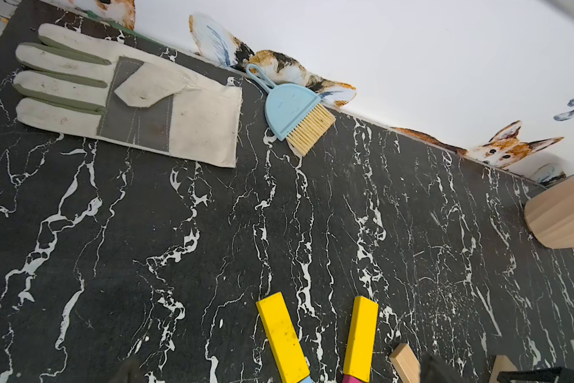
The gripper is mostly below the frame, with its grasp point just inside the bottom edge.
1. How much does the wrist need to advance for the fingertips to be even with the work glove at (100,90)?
301 mm
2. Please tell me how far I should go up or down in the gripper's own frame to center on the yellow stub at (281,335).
Down by 171 mm
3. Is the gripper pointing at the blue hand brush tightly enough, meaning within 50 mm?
Yes
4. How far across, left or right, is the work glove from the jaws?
Left by 217 mm
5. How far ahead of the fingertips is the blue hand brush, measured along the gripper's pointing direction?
398 mm
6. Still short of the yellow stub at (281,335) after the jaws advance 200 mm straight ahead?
No
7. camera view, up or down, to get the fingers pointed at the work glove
Up
